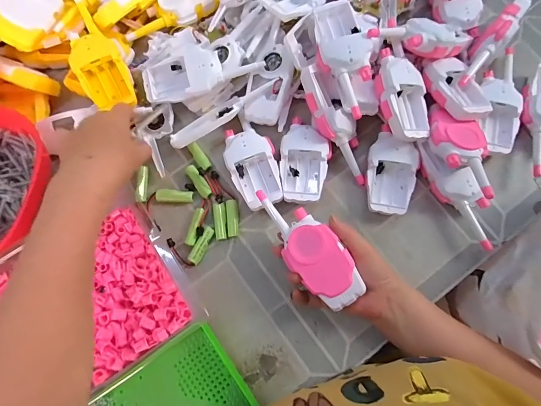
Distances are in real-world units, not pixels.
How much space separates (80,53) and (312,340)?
1.586 ft

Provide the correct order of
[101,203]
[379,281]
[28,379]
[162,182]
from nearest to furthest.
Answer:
[28,379], [101,203], [379,281], [162,182]

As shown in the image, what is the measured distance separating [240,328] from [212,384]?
7.3 centimetres

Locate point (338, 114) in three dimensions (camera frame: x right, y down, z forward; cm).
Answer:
(8.9, -11.6, 43.8)

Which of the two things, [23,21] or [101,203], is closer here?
[101,203]

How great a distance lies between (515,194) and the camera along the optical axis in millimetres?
464

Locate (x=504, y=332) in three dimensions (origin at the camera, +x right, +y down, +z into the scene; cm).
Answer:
(31.2, 17.3, 44.5)

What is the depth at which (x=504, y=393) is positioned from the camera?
0.267m

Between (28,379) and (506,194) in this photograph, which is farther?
(506,194)

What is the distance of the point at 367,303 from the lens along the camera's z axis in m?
0.396

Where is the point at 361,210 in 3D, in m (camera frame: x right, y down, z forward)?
(0.126, 0.010, 0.466)

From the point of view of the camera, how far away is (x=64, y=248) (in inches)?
12.00

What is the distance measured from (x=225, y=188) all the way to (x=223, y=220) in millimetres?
48

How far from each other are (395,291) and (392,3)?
410 millimetres

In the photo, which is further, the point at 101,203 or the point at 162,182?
the point at 162,182

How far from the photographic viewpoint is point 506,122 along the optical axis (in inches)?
18.08

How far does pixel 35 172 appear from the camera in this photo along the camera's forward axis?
419 mm

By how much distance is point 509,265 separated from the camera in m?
0.490

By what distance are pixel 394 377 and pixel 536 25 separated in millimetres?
568

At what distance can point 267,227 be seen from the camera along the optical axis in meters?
0.463

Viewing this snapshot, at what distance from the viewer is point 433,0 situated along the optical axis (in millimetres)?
506

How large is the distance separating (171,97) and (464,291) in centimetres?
57.3

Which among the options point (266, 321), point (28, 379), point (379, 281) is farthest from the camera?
point (266, 321)
